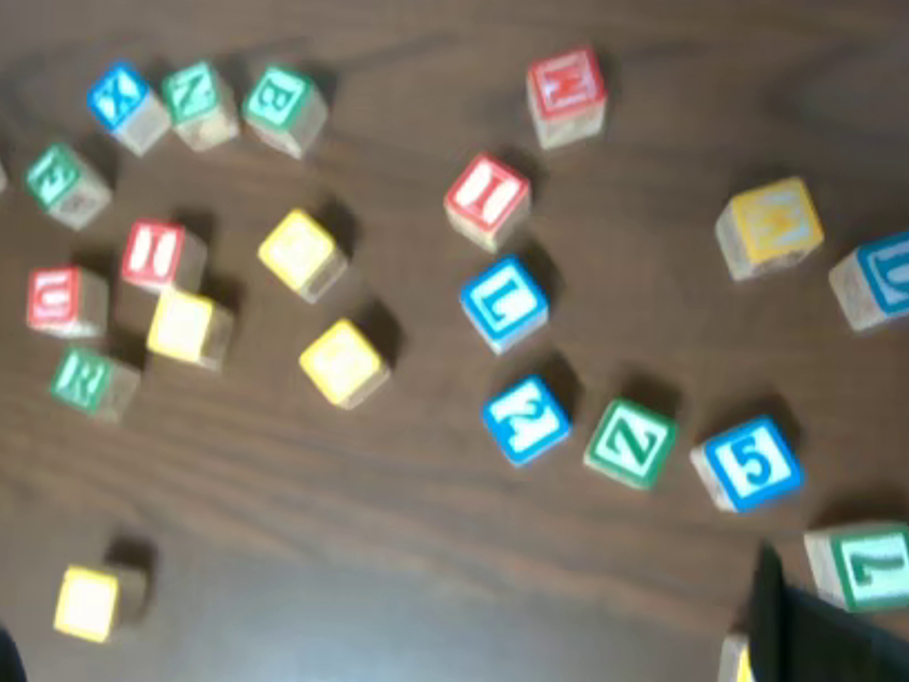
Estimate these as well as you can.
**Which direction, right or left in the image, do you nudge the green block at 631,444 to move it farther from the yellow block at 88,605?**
Right.

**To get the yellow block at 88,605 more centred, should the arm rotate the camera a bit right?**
No.

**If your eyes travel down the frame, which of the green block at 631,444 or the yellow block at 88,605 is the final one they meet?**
The yellow block.

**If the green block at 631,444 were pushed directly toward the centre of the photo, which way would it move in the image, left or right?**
Left.

